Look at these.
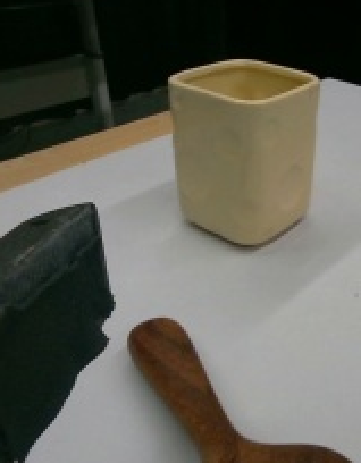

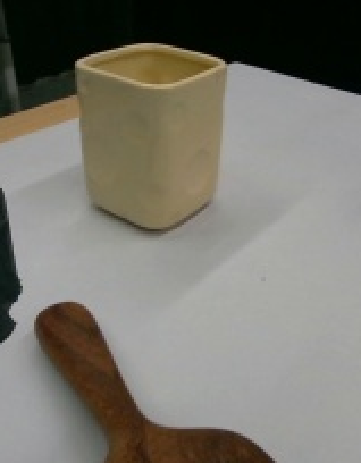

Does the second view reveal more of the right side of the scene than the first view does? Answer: yes
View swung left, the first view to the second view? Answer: no
